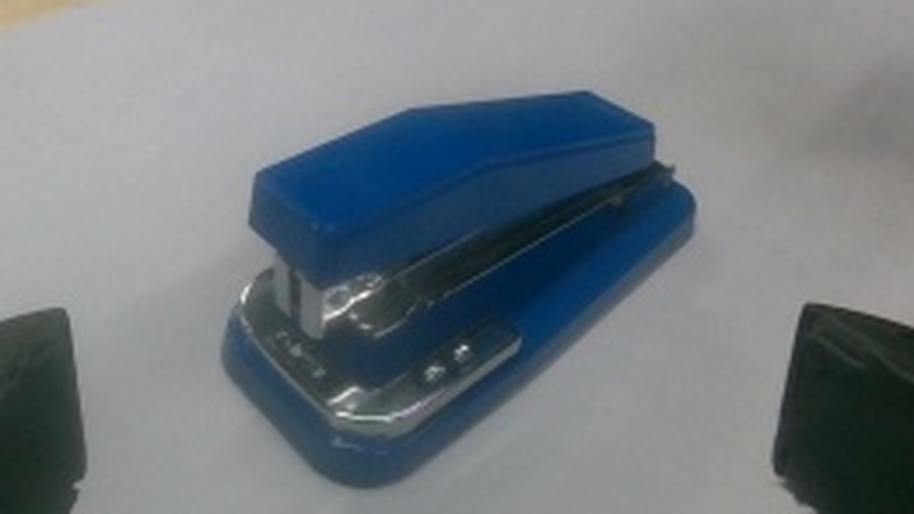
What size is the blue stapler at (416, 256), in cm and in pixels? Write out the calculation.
Real size: about 11.3 cm
Opposite edges: (249, 396), (601, 102)
Size in the image = sqrt((601 - 249)^2 + (396 - 102)^2) = 459 px
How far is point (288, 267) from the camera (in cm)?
14.6
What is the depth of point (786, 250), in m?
0.21
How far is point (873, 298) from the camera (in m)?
0.20
